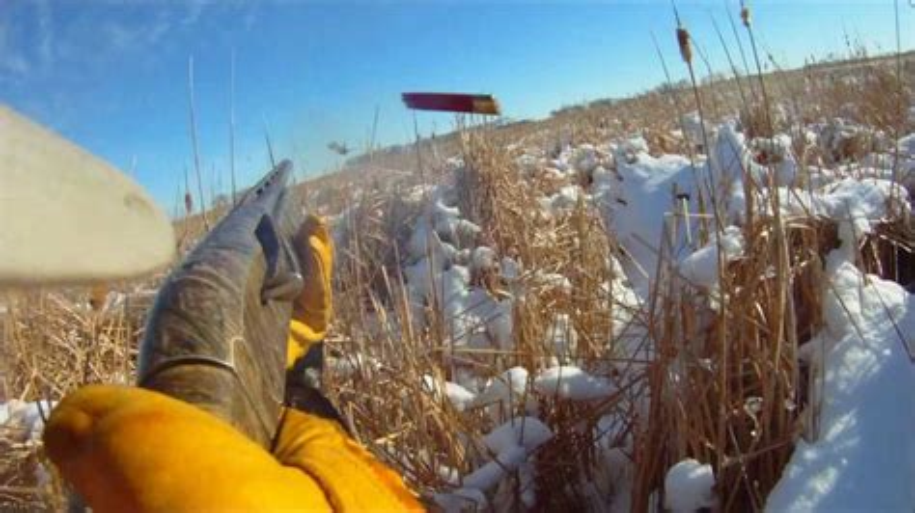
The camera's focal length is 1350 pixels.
camera to the yellow-orange glove at pixel (x=313, y=290) distance pls
(a) 1.17 m
(b) 4.07 m
(c) 2.18 m
(d) 0.63 m
(a) 1.17 m
